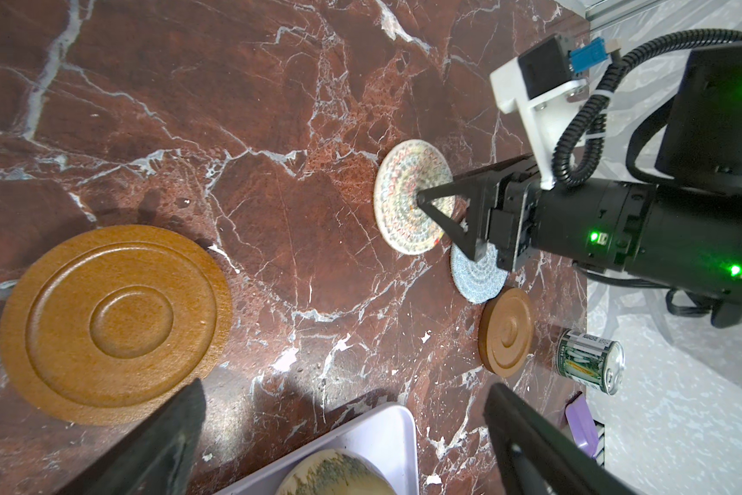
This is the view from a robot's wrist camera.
Input: Along the approach vector, what's the offset from the TCP to the brown coaster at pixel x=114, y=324? Reply in plain English.
Output: Measured along the approach axis, the fingertips are short of the brown coaster by 6.7 centimetres.
Input: Camera view: the brown coaster left or right of the gripper? Reply in plain English.
Output: Relative to the gripper, the brown coaster is on the left.
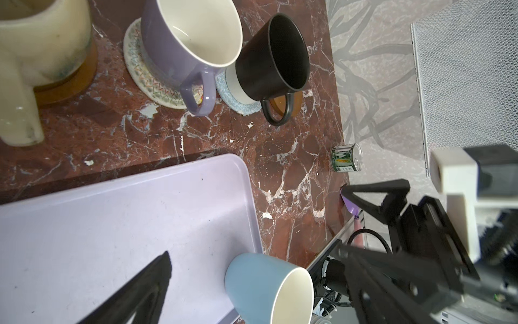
Input: Along the approach vector, what's the offset from the TCP to the grey-blue coaster at pixel x=227, y=92? Reply in plain English.
Output: Measured along the approach axis, the fingertips are short of the grey-blue coaster at pixel x=227, y=92 by 23.9 centimetres.
Input: Camera view: the cream coaster at pixel x=134, y=65 left or right of the gripper? Reply in plain English.
Output: Relative to the gripper, the cream coaster at pixel x=134, y=65 is on the left.
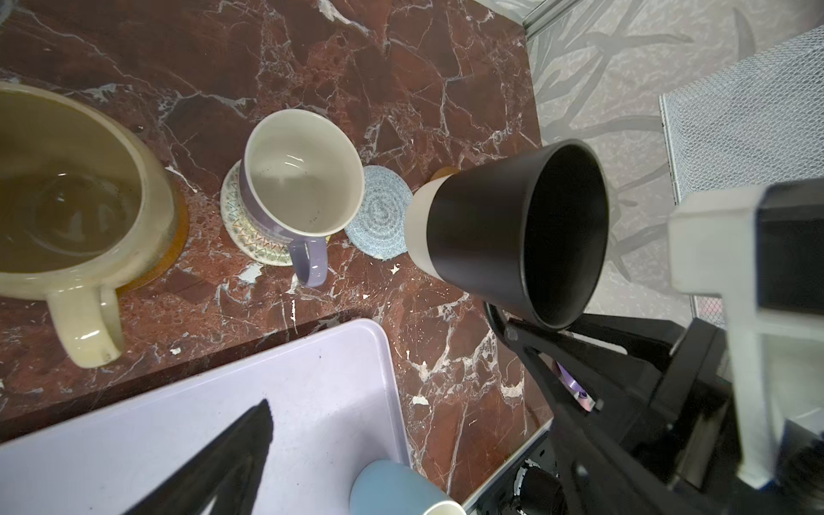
Input: Along the approach vector, what's the offset from the TCP to the beige cup at pixel x=76, y=196? Reply in plain English.
Output: Measured along the approach axis, the fingertips are short of the beige cup at pixel x=76, y=196 by 13.4 centimetres.
Input: Camera view: the cream woven coaster at pixel x=237, y=224 left or right of the gripper? Reply in plain English.
Output: Relative to the gripper, the cream woven coaster at pixel x=237, y=224 is on the left.
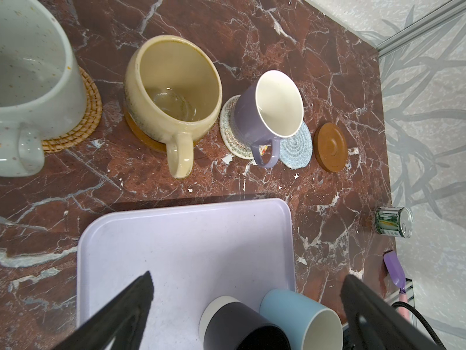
Input: Along the approach vector, what's the offset from the TCP to the lavender mug at pixel x=270, y=108? Reply in plain English.
Output: Measured along the approach axis, the fingertips are short of the lavender mug at pixel x=270, y=108 by 29.1 centimetres.
Input: Camera view: the grey-blue coaster at pixel x=297, y=152 left or right of the gripper? Reply in plain English.
Output: Relative to the gripper, the grey-blue coaster at pixel x=297, y=152 is on the right.
